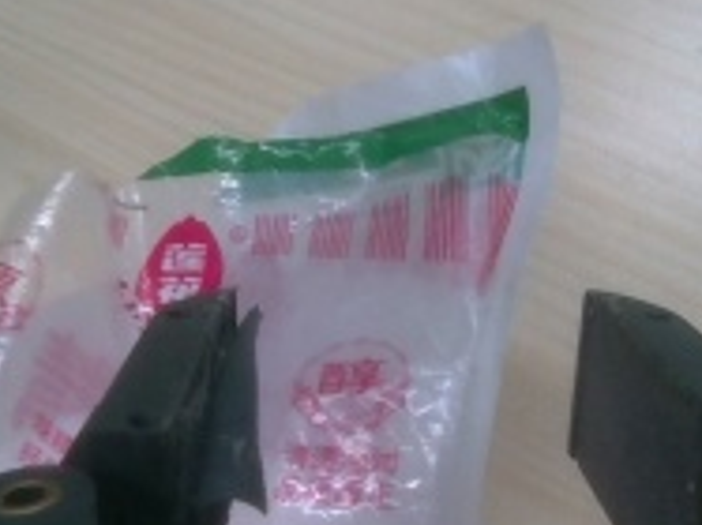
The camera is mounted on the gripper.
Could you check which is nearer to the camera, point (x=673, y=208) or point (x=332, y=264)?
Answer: point (x=332, y=264)
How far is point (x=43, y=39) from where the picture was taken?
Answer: 29.6cm
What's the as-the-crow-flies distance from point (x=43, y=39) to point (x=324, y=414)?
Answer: 22.7cm
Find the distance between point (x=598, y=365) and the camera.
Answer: 9.7cm
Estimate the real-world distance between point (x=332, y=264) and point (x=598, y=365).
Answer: 6.0cm
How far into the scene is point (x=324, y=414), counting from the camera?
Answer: 12.5cm
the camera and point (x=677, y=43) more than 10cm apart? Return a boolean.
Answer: true
